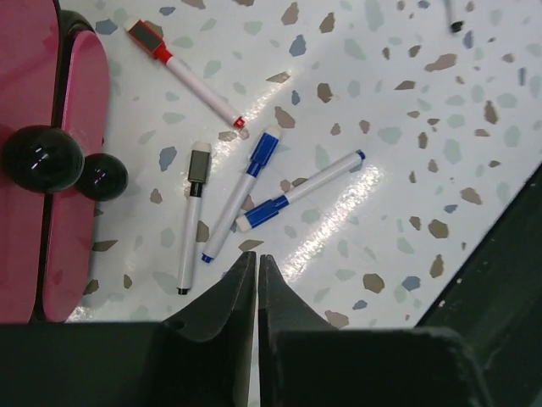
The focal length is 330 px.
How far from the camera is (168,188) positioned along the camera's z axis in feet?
0.80

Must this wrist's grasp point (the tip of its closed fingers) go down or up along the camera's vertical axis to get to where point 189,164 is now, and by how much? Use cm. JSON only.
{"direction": "up", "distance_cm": 5.5}

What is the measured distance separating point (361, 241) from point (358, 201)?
0.03 m

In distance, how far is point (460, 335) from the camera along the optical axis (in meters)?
0.26

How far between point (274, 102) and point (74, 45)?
13.5cm

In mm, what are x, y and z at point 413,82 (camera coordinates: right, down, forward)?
(114, -103, 272)

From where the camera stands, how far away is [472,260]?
272 mm

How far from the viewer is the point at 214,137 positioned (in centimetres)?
25.0

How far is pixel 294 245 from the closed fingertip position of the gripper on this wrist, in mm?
109

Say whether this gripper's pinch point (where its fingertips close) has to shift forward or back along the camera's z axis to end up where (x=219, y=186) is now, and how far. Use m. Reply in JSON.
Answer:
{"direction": "forward", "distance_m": 0.101}

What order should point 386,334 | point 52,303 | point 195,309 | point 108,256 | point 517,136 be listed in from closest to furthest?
point 386,334 < point 195,309 < point 52,303 < point 108,256 < point 517,136

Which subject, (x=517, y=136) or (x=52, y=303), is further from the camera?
(x=517, y=136)

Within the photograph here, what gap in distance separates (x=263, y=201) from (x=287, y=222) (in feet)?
0.08

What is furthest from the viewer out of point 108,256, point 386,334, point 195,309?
point 108,256

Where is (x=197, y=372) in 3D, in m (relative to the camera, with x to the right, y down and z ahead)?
(-0.012, 0.025, 0.049)

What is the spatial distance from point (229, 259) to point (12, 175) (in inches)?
5.69

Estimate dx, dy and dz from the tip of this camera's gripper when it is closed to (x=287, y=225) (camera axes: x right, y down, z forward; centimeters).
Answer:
(1.7, -0.9, 10.6)

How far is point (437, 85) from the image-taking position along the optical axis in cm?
27.5

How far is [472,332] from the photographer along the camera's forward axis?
0.27 metres

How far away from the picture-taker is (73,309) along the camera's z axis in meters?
0.21

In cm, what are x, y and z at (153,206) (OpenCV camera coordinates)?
(-9.0, 0.0, 24.3)

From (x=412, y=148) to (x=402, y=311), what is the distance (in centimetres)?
13.2

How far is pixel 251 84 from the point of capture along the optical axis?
255 millimetres

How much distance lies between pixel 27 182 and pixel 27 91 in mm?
46

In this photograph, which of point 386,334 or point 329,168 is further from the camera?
point 329,168

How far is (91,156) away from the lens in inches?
7.90
